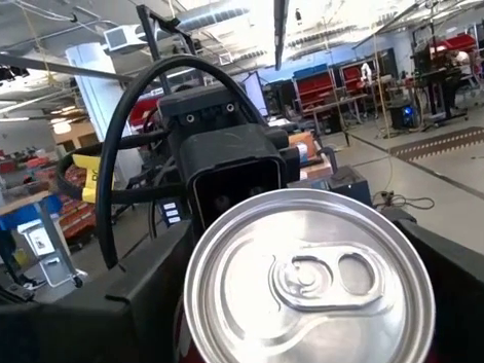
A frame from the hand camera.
What is the fingertip distance to the silver can? Answer: The silver can is located 1.6 in from the end effector's fingertips.
